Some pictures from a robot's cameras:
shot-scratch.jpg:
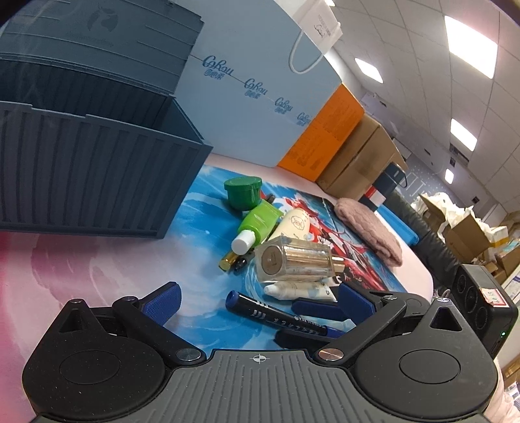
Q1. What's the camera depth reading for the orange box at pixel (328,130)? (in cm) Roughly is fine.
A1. 61

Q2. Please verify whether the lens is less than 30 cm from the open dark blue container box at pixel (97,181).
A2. yes

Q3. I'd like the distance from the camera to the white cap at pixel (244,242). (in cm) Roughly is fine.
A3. 21

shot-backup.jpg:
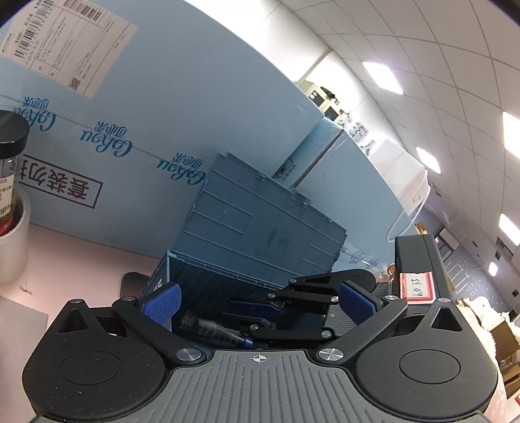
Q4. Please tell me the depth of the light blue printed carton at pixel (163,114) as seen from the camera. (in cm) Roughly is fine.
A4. 19

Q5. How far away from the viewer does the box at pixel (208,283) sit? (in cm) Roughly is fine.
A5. 23

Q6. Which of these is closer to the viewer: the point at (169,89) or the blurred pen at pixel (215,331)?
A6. point at (169,89)

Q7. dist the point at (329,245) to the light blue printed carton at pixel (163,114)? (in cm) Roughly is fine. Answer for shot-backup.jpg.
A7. 24

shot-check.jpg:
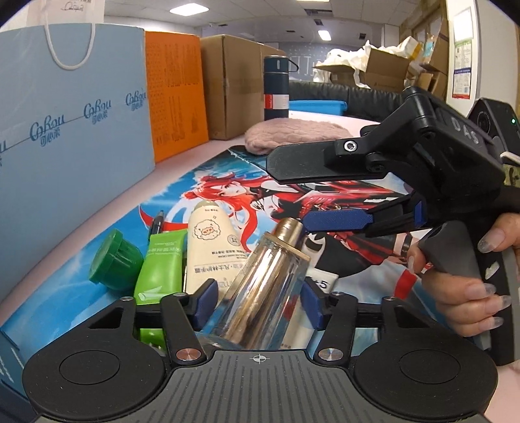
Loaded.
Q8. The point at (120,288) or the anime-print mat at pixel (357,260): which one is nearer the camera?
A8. point at (120,288)

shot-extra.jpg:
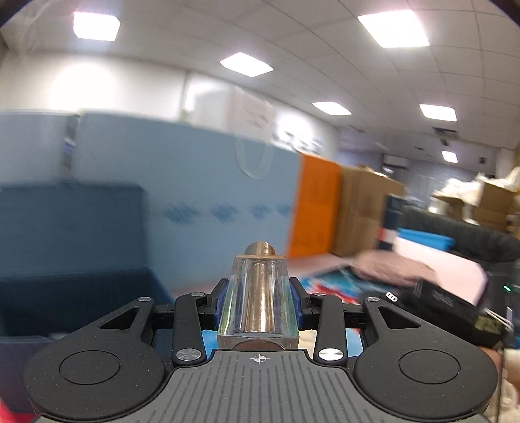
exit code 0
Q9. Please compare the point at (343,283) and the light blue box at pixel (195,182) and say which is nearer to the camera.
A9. light blue box at pixel (195,182)

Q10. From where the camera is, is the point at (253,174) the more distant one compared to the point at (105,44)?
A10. no

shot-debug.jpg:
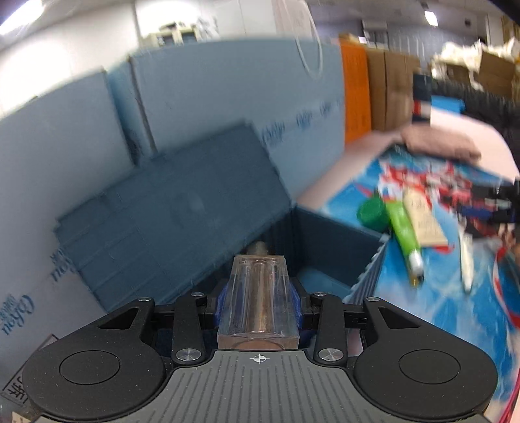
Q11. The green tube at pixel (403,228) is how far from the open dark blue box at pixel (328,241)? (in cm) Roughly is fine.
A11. 13

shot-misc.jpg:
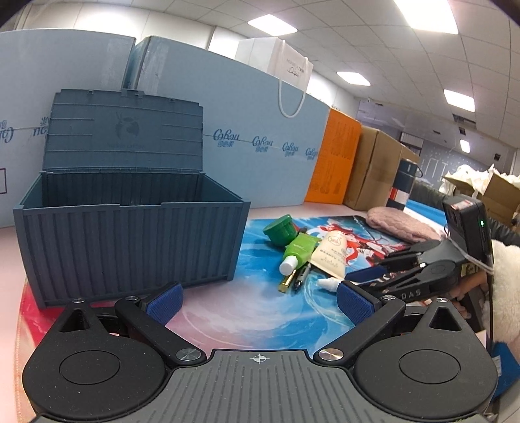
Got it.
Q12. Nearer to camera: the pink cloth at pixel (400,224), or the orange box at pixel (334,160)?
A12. pink cloth

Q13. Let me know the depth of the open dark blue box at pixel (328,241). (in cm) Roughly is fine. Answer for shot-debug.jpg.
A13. 24

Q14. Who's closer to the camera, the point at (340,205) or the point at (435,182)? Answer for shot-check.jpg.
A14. point at (435,182)

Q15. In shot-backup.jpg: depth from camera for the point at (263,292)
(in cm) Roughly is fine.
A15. 26

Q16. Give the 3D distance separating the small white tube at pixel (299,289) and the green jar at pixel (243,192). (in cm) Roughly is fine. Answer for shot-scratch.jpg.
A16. 13

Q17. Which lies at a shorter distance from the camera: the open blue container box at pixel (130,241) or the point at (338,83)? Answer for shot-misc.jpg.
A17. open blue container box at pixel (130,241)

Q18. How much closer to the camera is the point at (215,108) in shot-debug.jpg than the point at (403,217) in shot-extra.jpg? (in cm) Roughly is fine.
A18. 127

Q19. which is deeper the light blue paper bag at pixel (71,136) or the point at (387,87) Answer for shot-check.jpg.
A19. point at (387,87)

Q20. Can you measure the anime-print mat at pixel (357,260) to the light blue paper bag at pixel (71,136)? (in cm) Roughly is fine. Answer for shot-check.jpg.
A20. 35

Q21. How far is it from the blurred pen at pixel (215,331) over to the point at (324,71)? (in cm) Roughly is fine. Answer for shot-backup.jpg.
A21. 429

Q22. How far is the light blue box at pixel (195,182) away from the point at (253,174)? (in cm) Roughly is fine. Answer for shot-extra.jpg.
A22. 13

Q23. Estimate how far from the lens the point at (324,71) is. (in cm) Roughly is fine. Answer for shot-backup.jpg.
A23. 340

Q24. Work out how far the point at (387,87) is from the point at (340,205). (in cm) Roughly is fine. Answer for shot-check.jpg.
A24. 178

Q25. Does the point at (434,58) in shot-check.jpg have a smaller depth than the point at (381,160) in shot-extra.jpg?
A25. yes

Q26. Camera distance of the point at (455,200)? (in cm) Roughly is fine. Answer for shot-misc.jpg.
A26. 21

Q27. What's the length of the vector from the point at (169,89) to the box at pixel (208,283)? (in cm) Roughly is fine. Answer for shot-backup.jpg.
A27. 18

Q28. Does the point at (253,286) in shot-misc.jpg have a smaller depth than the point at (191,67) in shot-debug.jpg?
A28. no

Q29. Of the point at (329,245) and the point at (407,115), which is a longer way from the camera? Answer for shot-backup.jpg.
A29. point at (407,115)

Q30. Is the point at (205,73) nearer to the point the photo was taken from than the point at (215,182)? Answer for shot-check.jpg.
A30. no

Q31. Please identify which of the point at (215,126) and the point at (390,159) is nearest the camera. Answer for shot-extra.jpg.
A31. point at (215,126)

